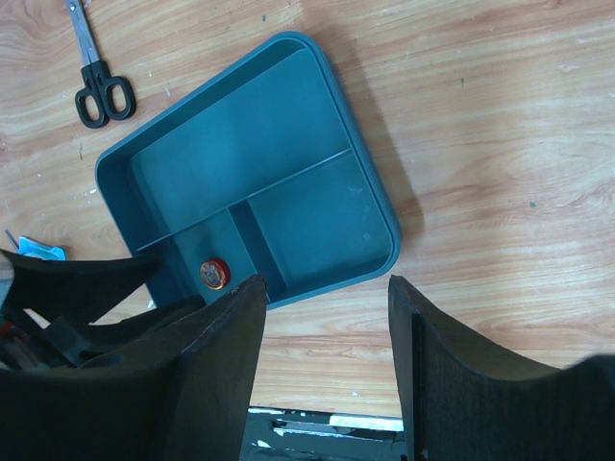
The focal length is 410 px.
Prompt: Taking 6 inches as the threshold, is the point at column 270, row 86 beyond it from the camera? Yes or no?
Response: Yes.

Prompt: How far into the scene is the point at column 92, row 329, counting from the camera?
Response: Roughly 8.8 inches.

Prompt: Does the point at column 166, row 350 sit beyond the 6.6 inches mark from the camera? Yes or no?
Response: No.

